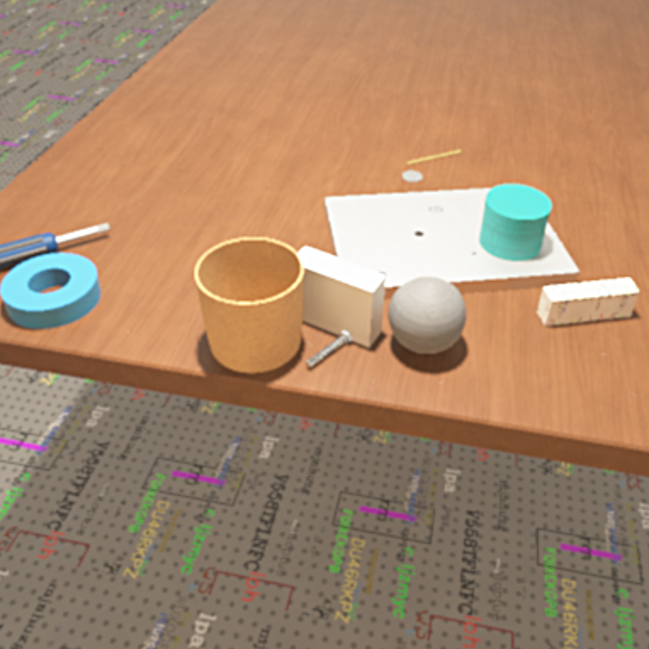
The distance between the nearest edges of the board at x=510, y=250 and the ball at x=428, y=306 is 0.027 meters.
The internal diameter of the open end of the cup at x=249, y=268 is 0.071 meters.
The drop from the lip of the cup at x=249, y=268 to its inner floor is 0.065 meters.
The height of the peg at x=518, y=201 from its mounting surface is 0.042 meters.
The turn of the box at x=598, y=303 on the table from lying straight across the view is 9°.
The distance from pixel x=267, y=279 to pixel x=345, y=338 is 0.075 meters.
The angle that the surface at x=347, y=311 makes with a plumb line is 0°.
